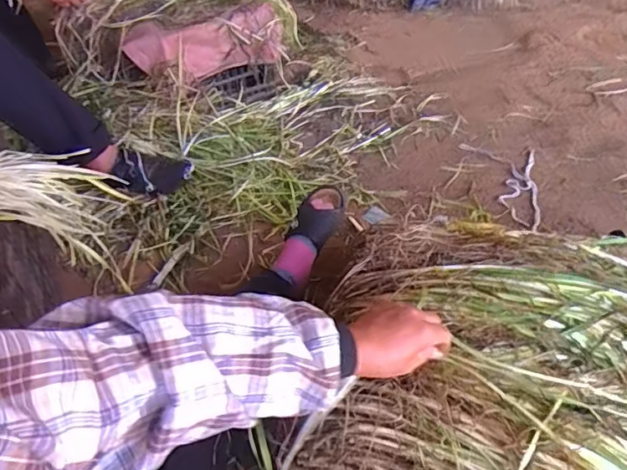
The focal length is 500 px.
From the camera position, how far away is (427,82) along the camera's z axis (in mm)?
1487

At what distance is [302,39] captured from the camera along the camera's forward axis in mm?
1667

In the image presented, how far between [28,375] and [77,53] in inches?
52.54

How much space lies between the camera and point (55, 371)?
293mm

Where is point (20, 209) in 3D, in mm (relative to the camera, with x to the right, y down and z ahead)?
(-461, -40, 774)

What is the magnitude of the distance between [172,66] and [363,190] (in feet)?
1.836

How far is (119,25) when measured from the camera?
123.9cm

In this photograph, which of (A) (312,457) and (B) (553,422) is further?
(A) (312,457)

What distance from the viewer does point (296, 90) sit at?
144.7 centimetres

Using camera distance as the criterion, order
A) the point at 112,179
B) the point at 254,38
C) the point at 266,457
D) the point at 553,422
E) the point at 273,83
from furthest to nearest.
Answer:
the point at 273,83 > the point at 254,38 > the point at 112,179 > the point at 266,457 > the point at 553,422

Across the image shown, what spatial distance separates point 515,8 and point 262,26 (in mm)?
1006

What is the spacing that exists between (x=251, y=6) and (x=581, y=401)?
1148 millimetres

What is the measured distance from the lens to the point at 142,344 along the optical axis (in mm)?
382

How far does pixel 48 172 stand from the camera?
871mm

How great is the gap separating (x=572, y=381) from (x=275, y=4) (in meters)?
1.137

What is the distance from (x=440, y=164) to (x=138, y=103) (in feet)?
2.524

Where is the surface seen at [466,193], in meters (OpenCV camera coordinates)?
(0.362, -0.099, 1.174)

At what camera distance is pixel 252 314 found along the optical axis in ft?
1.475

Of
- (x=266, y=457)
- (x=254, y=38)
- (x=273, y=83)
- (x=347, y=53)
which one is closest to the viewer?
(x=266, y=457)

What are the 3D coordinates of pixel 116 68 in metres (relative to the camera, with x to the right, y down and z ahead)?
(-0.521, -0.443, 1.294)

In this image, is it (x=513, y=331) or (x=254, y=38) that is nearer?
(x=513, y=331)

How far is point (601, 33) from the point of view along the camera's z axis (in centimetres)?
159.9

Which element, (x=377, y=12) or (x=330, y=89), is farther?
(x=377, y=12)
